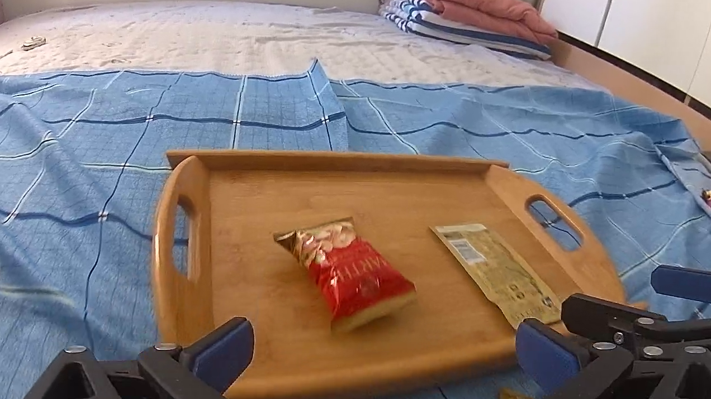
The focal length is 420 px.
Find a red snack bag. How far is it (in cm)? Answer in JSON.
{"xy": [360, 285], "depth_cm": 24.9}
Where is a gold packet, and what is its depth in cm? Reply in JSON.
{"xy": [494, 265], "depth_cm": 33.1}
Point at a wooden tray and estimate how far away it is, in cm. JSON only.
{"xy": [236, 197], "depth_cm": 33.6}
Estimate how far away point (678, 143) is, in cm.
75.7
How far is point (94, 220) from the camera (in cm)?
26.2
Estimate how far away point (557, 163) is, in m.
0.542
